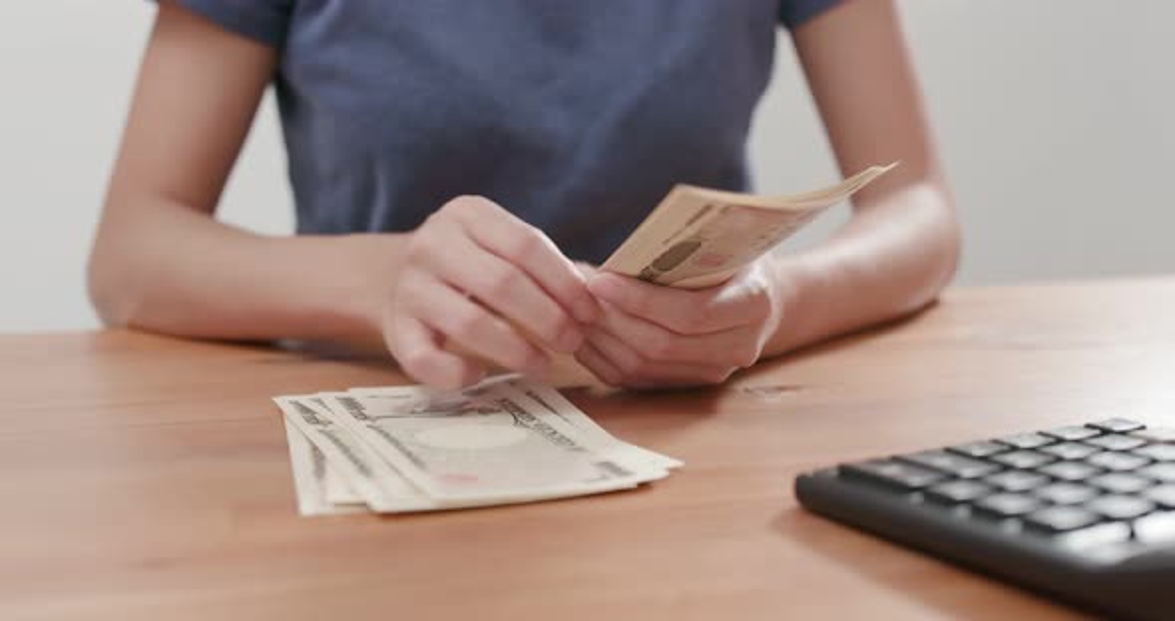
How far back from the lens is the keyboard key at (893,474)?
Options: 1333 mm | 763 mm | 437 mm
763 mm

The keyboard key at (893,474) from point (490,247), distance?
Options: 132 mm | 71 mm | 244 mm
244 mm

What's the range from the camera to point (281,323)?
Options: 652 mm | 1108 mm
1108 mm

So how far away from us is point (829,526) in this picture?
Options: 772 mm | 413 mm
772 mm

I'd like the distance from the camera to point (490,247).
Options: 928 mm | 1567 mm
928 mm

